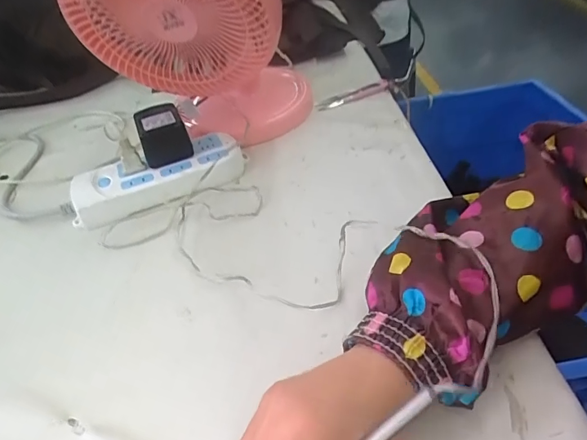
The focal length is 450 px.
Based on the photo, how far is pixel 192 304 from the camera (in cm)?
36.3

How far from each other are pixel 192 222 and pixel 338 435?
27.4cm

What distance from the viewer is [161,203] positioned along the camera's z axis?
0.486 m

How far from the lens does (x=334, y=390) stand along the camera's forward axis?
0.230 m

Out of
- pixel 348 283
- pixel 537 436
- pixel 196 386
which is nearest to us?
pixel 537 436

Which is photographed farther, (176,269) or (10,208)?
(10,208)

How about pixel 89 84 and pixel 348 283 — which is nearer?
pixel 348 283

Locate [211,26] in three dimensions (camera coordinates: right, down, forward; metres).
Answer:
(-0.083, -0.196, 0.454)

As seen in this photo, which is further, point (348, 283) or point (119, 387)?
point (348, 283)

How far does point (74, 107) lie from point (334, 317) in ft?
2.002

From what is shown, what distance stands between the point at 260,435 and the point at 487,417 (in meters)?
0.141

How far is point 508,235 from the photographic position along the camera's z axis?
0.938ft

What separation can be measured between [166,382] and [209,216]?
0.556 ft

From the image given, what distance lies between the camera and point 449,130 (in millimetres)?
1293

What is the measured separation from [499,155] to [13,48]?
129.9 centimetres

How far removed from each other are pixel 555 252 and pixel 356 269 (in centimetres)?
15.1

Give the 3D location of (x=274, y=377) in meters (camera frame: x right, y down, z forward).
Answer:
(-0.013, 0.107, 0.306)

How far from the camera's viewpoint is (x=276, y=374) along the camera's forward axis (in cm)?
30.7

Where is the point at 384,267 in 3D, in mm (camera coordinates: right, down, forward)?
(59, 31, 291)

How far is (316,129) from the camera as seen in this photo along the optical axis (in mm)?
563

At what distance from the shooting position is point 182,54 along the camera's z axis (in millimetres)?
498

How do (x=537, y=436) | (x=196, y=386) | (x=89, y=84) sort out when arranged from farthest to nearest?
(x=89, y=84) → (x=196, y=386) → (x=537, y=436)

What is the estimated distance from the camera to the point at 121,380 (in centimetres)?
31.6
